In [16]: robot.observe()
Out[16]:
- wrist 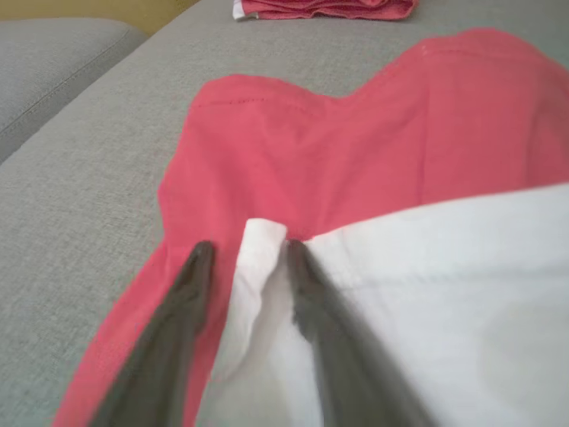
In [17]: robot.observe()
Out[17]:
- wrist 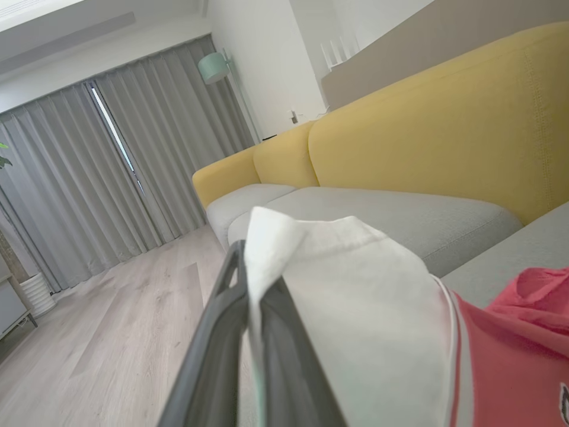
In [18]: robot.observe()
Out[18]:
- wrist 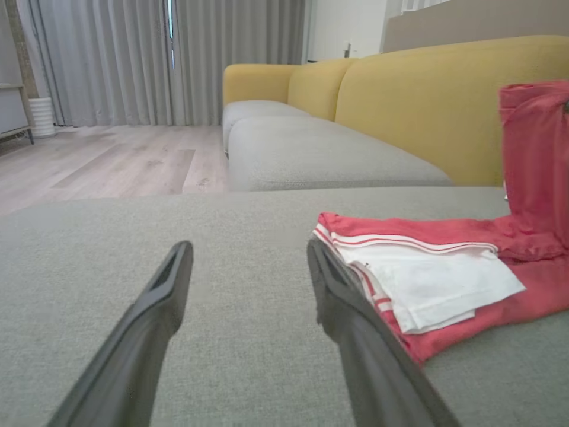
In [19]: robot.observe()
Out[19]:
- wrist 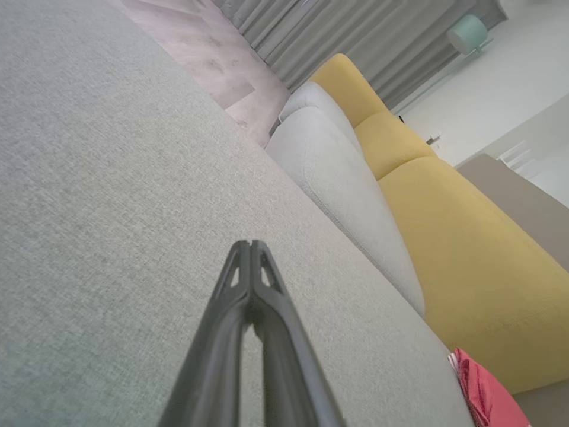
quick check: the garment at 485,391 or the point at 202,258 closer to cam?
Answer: point at 202,258
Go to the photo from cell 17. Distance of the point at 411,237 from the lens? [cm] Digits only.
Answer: 67.0
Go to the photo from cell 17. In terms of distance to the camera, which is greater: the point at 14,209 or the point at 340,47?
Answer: point at 14,209
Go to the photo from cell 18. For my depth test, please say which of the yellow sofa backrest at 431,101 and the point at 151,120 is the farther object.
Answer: point at 151,120
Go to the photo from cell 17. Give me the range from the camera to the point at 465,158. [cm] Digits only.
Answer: 80.6
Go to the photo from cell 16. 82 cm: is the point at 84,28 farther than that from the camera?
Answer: No
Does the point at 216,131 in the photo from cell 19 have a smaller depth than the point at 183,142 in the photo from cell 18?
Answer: Yes
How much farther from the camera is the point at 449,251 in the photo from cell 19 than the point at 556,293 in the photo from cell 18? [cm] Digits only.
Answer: 73.2
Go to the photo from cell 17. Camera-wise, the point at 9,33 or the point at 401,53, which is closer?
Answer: point at 401,53
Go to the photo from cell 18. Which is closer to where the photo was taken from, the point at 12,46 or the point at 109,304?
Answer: point at 109,304
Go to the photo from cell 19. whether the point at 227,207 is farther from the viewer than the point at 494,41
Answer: No
